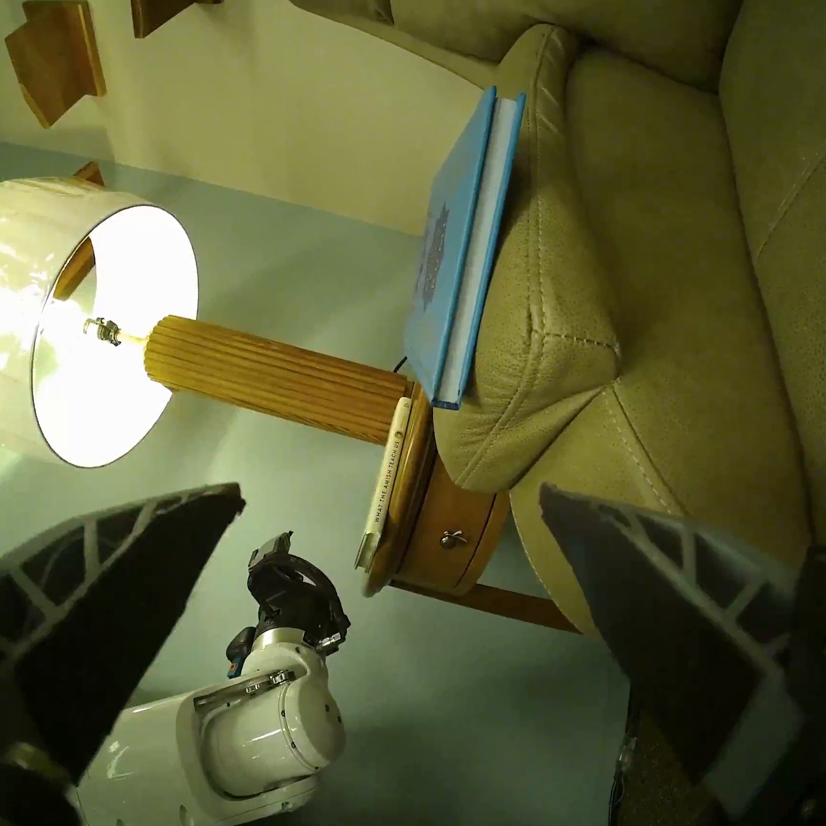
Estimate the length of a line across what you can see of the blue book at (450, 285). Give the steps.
Actual size ≈ 15.7 cm
Opposite edges: (428, 397), (489, 88)
Apparent size = √((489 − 428)² + (397 − 88)²) = 315 px
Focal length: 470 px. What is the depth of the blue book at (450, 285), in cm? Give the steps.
Depth = focal length × actual size ÷ apparent size = 470 × 15.7 ÷ 315 = 23.4 cm
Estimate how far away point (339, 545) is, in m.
0.98
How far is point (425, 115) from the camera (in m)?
1.15
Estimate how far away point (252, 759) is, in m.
0.32
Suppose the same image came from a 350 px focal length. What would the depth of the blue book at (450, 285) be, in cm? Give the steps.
Depth = focal length × actual size ÷ apparent size = 350 × 15.7 ÷ 315 = 17.4 cm
